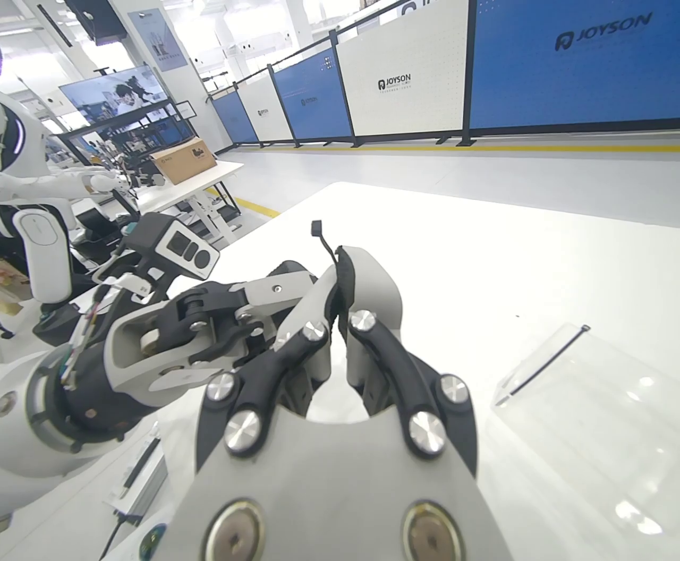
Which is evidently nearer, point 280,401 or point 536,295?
point 280,401

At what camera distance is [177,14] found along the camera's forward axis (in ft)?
11.133

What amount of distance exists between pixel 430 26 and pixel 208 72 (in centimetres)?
390.6

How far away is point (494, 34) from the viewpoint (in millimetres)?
1566

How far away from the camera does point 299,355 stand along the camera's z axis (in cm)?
7.6

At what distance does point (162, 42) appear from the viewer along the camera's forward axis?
10.344 ft

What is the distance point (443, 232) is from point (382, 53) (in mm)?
2472

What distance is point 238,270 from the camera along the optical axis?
484mm

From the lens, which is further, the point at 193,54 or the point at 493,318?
the point at 193,54

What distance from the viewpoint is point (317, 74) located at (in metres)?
2.627

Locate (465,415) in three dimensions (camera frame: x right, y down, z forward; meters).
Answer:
(0.030, 0.042, 0.065)

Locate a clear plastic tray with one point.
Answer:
(578, 405)

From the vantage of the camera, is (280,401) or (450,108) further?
(450,108)

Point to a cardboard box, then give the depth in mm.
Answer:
[183,159], 1406 mm

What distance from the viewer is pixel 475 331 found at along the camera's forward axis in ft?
0.876

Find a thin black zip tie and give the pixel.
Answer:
(326,245)

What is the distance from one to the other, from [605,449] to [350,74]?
3.038 metres

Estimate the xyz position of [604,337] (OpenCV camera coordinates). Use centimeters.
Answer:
(24.0, 7.1, 22.7)

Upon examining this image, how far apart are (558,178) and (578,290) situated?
1.586m

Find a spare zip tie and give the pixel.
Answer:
(553, 362)

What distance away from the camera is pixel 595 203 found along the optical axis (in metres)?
1.200
